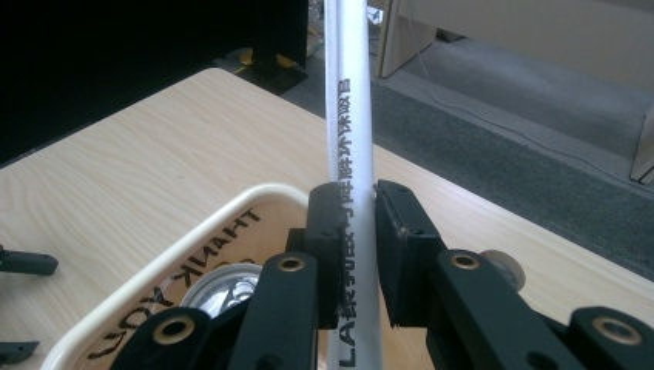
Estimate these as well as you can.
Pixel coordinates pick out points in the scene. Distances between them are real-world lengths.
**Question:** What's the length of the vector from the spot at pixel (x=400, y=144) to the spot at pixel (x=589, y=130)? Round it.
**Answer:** About 90 cm apart.

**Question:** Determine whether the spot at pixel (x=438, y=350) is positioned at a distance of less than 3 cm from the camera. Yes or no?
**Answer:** No

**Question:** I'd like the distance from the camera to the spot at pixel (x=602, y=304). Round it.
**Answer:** Looks like 32 cm.

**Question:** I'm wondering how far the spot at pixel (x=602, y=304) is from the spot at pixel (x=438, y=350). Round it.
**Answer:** The distance is about 36 cm.

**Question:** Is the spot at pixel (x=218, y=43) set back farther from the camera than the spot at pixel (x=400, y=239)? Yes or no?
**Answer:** Yes

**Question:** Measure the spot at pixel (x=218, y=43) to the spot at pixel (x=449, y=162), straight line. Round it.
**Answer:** Straight line: 109 cm.

